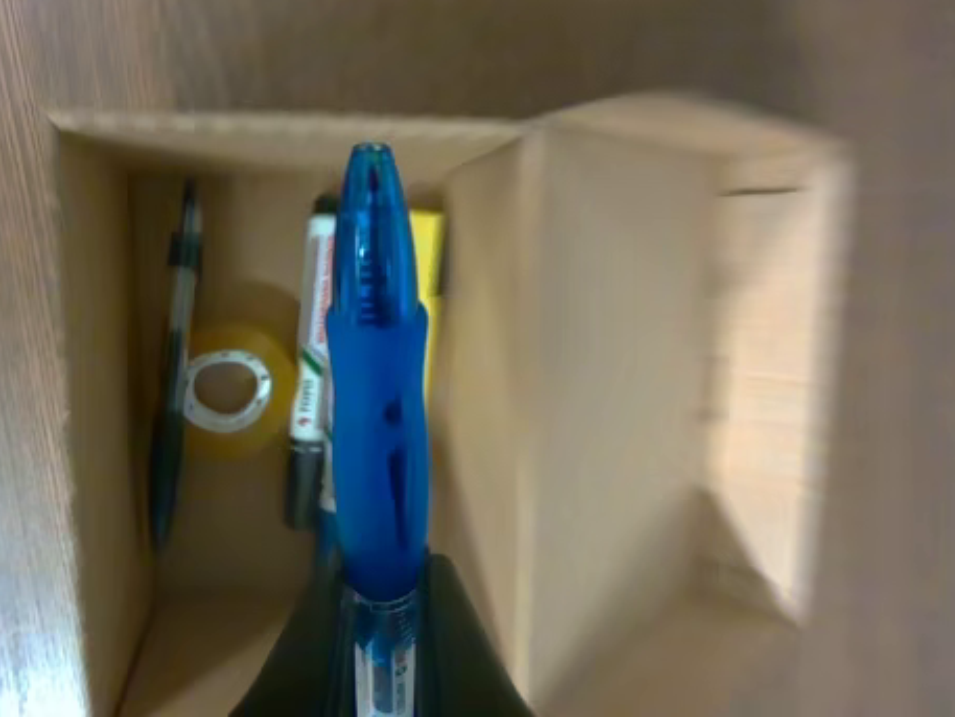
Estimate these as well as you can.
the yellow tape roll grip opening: 1.7 inches
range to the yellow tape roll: 11.1 inches
